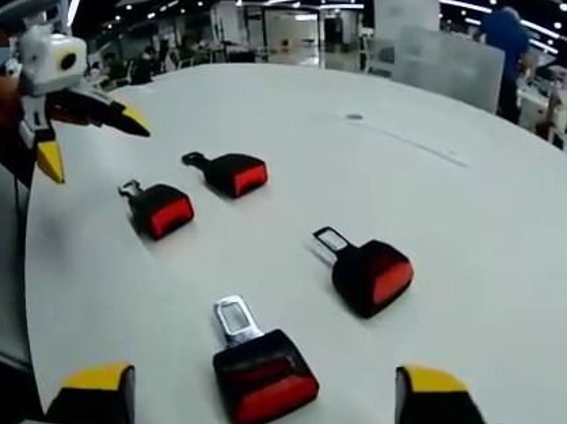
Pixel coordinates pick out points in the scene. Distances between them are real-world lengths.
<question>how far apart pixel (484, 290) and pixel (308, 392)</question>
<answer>roughly 18.0 cm</answer>
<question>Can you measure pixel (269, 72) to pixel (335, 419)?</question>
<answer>roughly 123.0 cm</answer>
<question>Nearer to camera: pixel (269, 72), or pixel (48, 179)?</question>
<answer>pixel (48, 179)</answer>
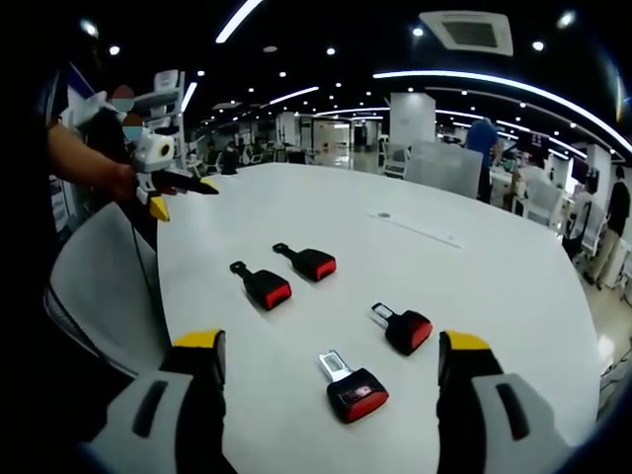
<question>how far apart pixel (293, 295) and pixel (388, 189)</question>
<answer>roughly 75.6 cm</answer>
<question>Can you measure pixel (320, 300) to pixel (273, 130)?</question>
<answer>roughly 707.6 cm</answer>
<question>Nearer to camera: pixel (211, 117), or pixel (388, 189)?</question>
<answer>pixel (388, 189)</answer>
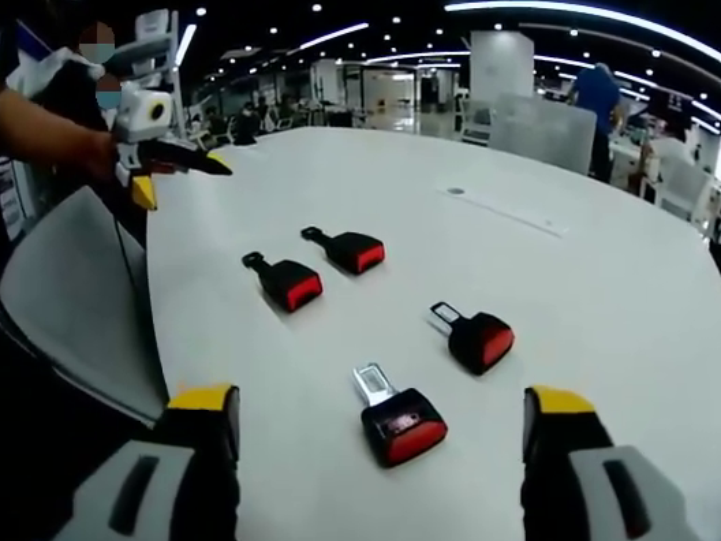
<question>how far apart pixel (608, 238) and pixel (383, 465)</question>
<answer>roughly 55.4 cm</answer>
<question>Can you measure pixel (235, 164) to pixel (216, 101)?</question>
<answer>roughly 611.9 cm</answer>
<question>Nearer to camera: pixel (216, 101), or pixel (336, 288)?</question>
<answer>pixel (336, 288)</answer>
